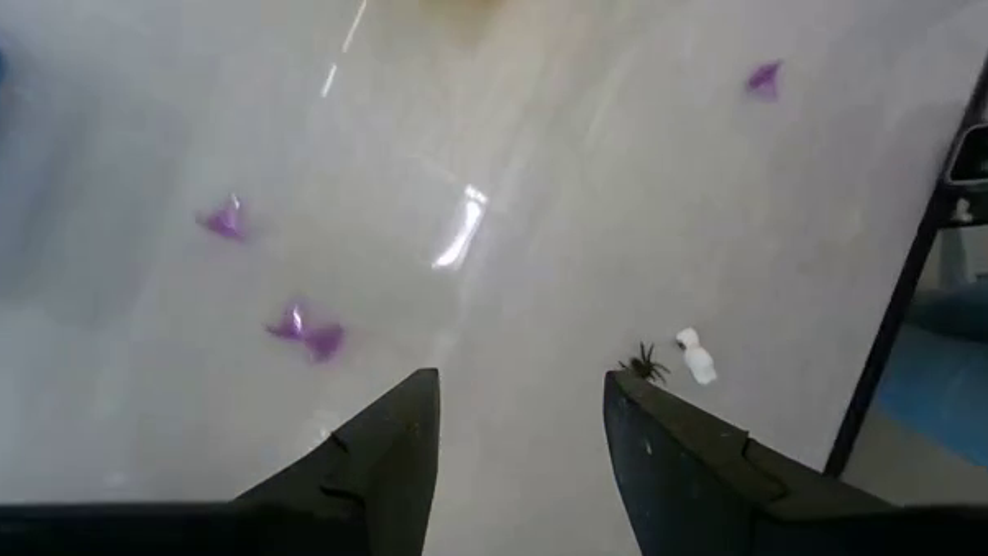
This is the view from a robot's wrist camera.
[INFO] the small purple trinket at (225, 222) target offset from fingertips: Left by 13.9 centimeters, up by 0.0 centimeters, forward by 17.2 centimeters
